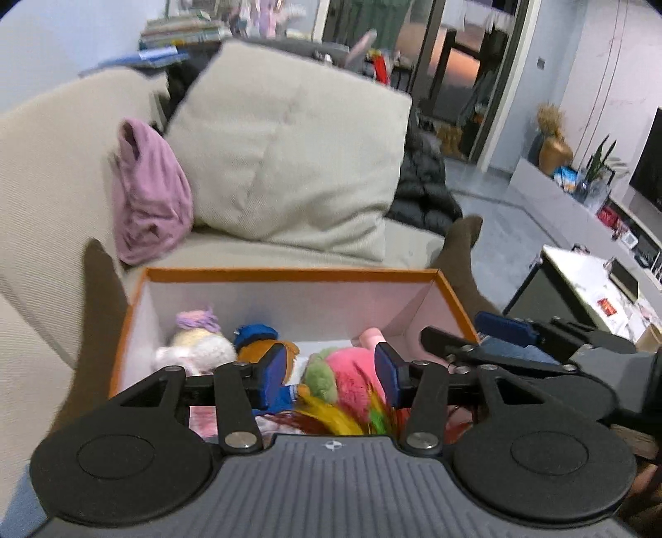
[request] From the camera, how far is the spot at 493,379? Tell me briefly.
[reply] Its depth is about 8.4 cm.
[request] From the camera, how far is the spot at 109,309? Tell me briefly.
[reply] Its depth is about 28.8 cm.
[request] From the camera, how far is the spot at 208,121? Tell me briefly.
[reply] Its depth is about 44.5 cm.
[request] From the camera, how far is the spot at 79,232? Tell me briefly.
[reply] Its depth is about 30.3 cm.
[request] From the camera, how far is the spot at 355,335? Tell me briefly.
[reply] Its depth is about 37.2 cm.
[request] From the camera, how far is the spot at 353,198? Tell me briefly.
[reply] Its depth is about 48.5 cm.
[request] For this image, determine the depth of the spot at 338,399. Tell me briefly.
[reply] The camera is 22.4 cm from the spot at 338,399.
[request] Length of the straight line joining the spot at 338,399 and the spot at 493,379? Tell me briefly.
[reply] That's roughly 16.0 cm.
